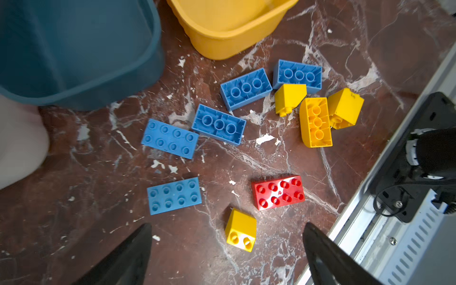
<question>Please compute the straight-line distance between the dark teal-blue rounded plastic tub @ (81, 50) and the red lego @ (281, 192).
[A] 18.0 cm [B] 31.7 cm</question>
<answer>B</answer>
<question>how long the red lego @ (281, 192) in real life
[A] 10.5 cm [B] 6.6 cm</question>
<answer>B</answer>
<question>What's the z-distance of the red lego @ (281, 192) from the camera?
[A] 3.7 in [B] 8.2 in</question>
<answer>B</answer>
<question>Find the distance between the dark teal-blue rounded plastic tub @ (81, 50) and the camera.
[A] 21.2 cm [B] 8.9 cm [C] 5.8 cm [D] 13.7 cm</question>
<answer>A</answer>
